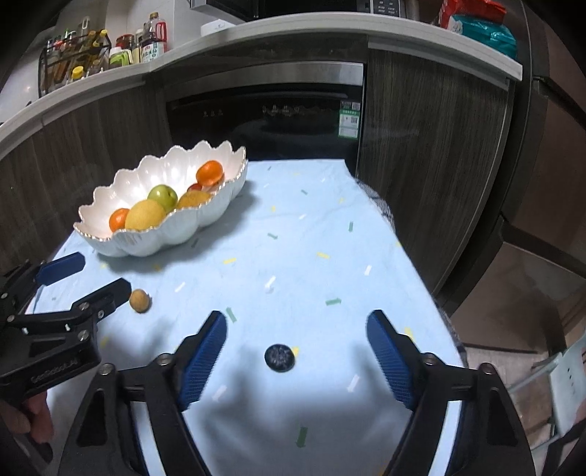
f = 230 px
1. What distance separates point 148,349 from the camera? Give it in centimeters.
15.4 centimeters.
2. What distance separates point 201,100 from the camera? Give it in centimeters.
47.7 centimeters.
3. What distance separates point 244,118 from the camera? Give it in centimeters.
48.5 centimeters.
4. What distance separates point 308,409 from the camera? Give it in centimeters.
12.6 centimeters.
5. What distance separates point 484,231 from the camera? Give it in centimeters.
40.3 centimeters.
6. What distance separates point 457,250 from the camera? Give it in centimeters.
50.1 centimeters.
